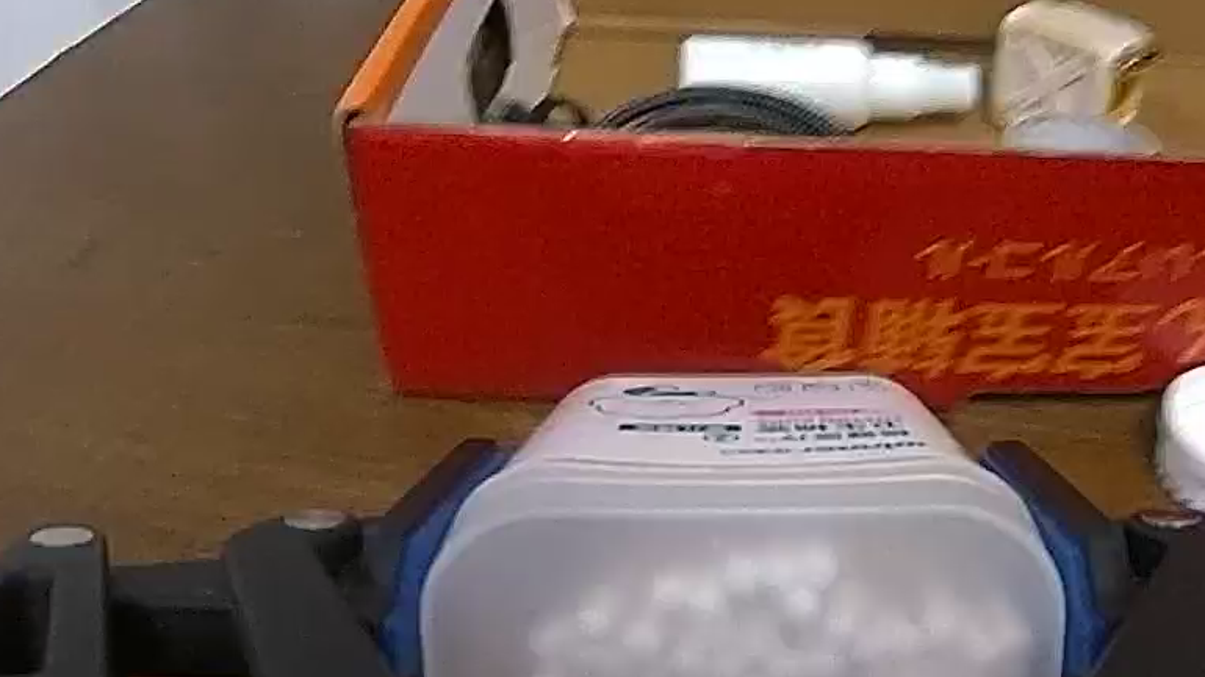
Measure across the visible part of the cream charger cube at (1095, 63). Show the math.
Real size ≈ 5.4 cm
Edges: (994, 63), (1154, 63)
Size in the image = 1154 - 994 = 160 px
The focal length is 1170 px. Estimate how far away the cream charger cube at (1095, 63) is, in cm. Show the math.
Distance = focal length × real size / size in the image = 1170 × 5.4 / 160 = 39.5 cm
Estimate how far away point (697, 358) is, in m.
0.25
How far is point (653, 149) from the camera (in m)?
0.22
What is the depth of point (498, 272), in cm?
23.8
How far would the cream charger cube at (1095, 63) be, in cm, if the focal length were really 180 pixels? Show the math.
Distance = focal length × real size / size in the image = 180 × 5.4 / 160 = 6.1 cm
